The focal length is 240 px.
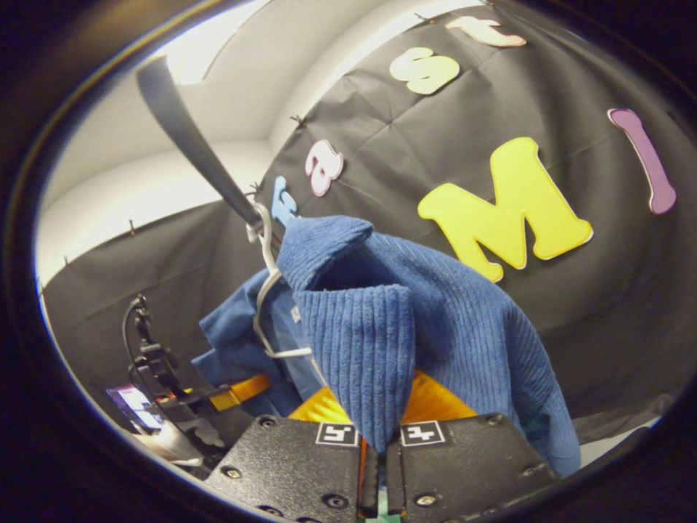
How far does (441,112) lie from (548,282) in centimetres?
55.8

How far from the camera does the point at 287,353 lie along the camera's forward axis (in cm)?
27.4

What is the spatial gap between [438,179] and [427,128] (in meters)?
0.180

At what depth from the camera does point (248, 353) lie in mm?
292

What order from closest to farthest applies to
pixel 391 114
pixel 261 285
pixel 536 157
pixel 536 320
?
pixel 261 285 < pixel 536 157 < pixel 536 320 < pixel 391 114

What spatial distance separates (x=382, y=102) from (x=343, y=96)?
231 millimetres

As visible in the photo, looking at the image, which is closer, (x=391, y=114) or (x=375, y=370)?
(x=375, y=370)

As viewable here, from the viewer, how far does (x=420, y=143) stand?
1.747 ft

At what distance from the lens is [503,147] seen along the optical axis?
379 millimetres

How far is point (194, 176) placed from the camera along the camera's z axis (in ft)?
5.644

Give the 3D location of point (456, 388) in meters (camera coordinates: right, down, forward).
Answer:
(0.052, 0.074, 0.091)

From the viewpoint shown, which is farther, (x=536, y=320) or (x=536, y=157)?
(x=536, y=320)

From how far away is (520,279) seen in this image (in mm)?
411

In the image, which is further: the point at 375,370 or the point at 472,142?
the point at 472,142

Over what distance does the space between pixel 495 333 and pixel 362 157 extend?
0.731 metres

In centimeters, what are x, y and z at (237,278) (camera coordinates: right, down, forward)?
(-55.1, 9.0, 104.5)

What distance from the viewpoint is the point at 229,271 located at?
3.489 feet

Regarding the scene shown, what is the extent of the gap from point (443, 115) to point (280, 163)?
846 mm

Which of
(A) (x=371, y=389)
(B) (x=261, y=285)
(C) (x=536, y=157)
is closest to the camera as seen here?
(A) (x=371, y=389)

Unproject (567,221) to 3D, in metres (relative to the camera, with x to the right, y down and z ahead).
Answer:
(0.447, -0.101, 0.313)

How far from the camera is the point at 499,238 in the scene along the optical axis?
0.434 metres

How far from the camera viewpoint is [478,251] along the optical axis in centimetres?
47.2

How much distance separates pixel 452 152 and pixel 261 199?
1102mm
